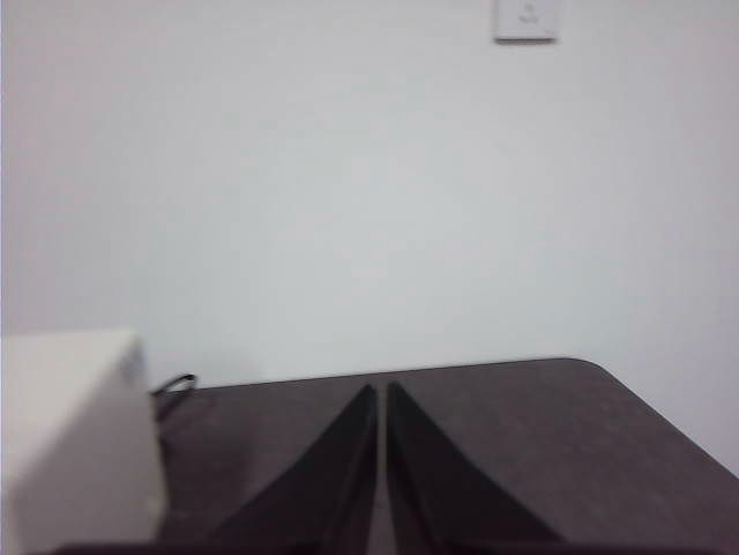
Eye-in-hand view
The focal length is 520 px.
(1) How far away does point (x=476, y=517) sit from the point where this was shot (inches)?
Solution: About 2.8 inches.
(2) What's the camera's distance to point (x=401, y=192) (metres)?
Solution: About 0.720 metres.
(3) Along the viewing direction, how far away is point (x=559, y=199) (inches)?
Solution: About 29.3 inches.
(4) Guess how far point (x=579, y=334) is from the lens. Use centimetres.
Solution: About 80.1 centimetres.
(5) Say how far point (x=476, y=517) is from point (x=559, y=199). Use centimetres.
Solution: About 73.0 centimetres.
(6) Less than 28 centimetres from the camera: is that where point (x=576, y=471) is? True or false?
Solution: False.
